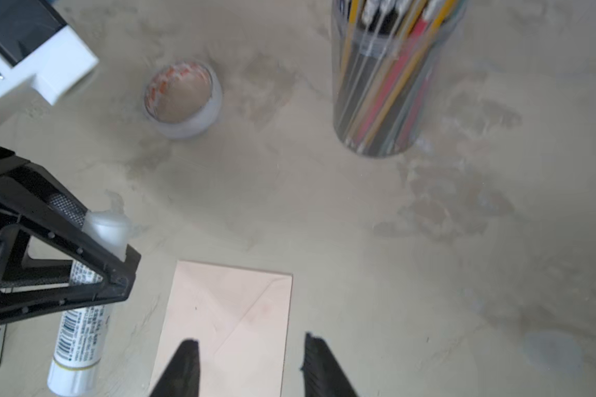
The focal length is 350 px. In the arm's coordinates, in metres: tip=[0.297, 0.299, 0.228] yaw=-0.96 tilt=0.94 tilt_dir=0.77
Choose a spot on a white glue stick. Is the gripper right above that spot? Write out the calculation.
White glue stick: at (83, 342)
Spot straight below the gripper: (304, 351)
Gap right in the image ≈ -0.107 m
Gap up in the image ≈ 0.006 m
Image right, in the arm's axes = (cos(yaw), sin(yaw)) = (cos(-0.96), sin(-0.96)) = (0.574, -0.819)
Image up, in the arm's axes = (-sin(yaw), cos(yaw)) = (0.819, 0.574)
Move = gap right * image right + gap up * image up = -0.107 * (0.574, -0.819) + 0.006 * (0.819, 0.574) = (-0.057, 0.091) m
Target = tip + move = (0.297, 0.299) + (-0.057, 0.091) = (0.240, 0.390) m
Length of the move = sqrt((-0.057)^2 + 0.091^2) = 0.107 m
Lined up (within 0.02 m)? 0.107 >= 0.02, so no
